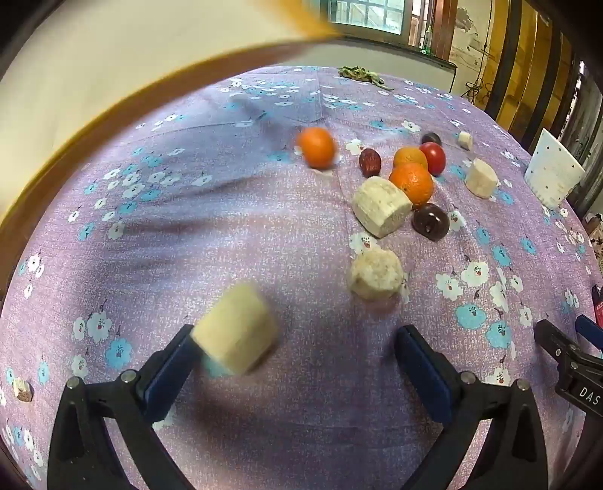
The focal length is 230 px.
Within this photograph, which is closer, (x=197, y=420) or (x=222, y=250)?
(x=197, y=420)

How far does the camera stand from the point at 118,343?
0.339 ft

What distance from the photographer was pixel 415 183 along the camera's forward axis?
140mm

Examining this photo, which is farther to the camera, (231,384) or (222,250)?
(222,250)

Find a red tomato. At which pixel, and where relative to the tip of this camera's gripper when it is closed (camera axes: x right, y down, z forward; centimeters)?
(433, 157), offset (13.1, -13.3, 5.0)

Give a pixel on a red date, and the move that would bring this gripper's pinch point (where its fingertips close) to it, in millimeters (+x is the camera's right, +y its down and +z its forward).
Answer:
[369, 161], offset (61, -116, 44)

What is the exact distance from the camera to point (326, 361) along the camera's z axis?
0.343 feet

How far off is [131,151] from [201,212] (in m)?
0.19

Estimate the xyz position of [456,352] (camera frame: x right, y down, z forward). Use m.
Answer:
(0.090, 0.053, 0.101)

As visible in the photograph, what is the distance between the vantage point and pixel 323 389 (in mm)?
97

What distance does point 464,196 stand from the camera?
0.18 m

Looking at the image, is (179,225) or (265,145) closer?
(179,225)

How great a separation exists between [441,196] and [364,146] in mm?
93

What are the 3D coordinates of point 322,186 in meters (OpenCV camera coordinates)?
(0.019, -0.057, 0.172)

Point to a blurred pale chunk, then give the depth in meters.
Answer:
(236, 332), 0.086 meters

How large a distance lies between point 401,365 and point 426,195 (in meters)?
0.12

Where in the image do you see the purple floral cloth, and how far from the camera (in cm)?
(263, 234), 14.7 cm

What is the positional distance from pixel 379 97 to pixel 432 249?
1.130 ft

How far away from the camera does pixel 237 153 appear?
20.3 centimetres

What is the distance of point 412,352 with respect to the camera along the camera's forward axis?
0.285 feet

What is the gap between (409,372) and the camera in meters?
0.09
